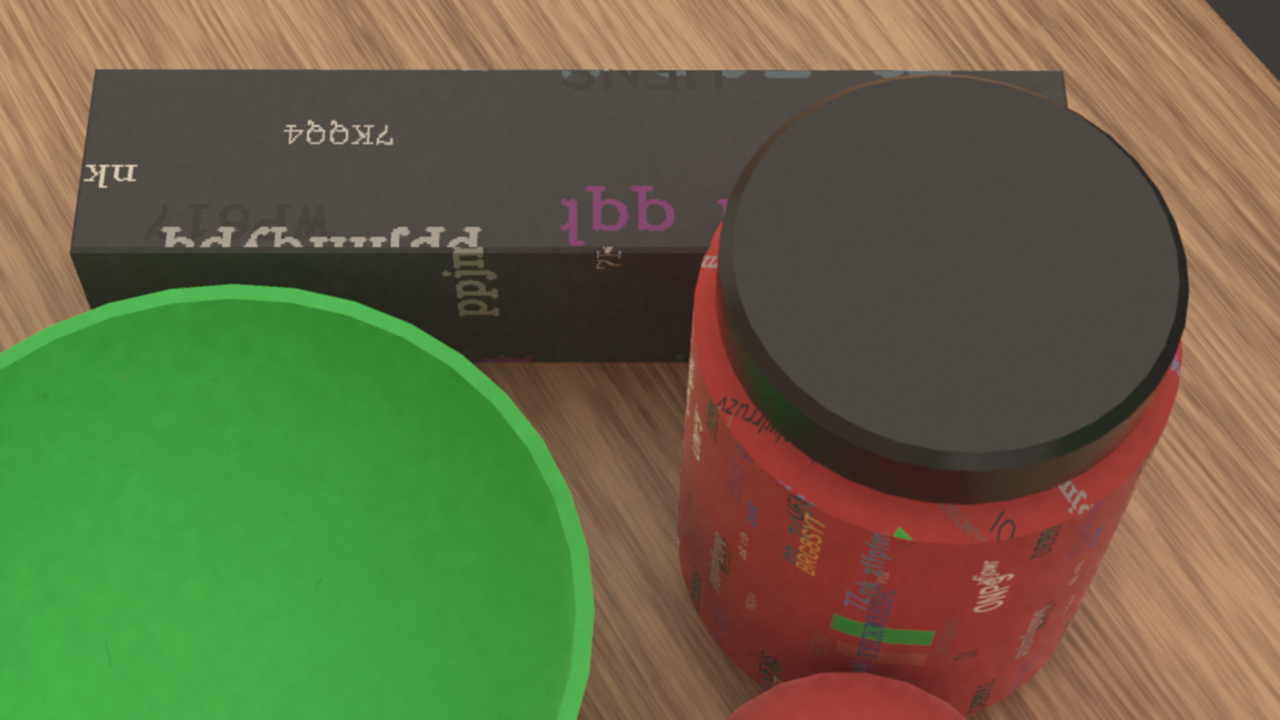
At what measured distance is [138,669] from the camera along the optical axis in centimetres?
40.5

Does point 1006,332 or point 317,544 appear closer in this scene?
point 1006,332

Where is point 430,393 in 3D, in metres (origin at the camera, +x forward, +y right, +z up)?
(0.394, -0.038, -0.006)

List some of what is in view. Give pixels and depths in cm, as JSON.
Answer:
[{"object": "jar", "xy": [923, 385], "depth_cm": 32.3}]

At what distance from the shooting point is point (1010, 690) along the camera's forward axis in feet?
1.316

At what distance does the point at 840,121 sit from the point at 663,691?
0.121 m

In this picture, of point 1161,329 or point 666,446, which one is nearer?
point 1161,329

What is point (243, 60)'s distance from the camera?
48.1 cm

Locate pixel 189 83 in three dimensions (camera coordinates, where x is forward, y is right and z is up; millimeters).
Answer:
(425, -87, 54)

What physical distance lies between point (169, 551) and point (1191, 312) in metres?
0.212

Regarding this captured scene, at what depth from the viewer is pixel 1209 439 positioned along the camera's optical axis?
17.25 inches

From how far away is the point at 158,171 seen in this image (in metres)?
0.415

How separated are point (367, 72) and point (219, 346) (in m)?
0.065

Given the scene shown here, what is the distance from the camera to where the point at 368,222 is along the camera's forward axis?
0.410 m

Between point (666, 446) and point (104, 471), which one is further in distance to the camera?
point (666, 446)

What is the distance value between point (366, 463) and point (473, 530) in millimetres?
26

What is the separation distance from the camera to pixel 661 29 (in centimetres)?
48.8

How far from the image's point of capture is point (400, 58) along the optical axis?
0.482m
